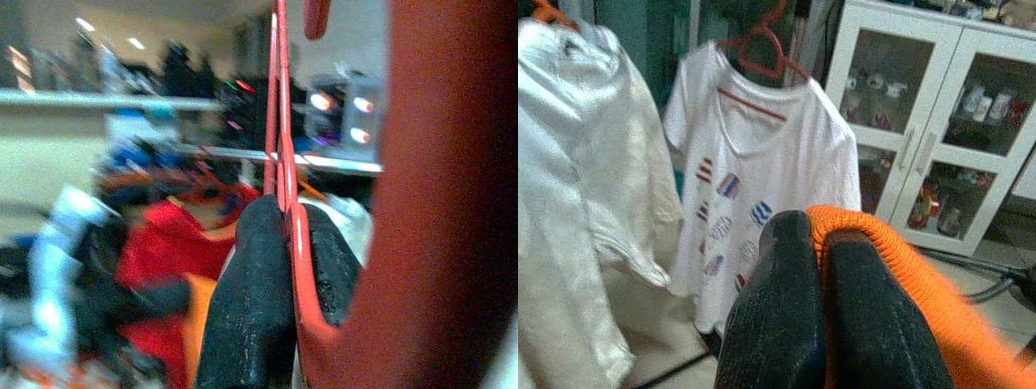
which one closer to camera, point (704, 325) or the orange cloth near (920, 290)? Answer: the orange cloth near (920, 290)
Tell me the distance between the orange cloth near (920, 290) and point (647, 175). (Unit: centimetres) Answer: around 54.7 centimeters
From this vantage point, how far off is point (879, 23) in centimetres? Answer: around 106.4 centimeters
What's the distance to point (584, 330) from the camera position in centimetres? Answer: around 42.4 centimeters
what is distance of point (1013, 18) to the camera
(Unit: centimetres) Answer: around 121.2 centimeters
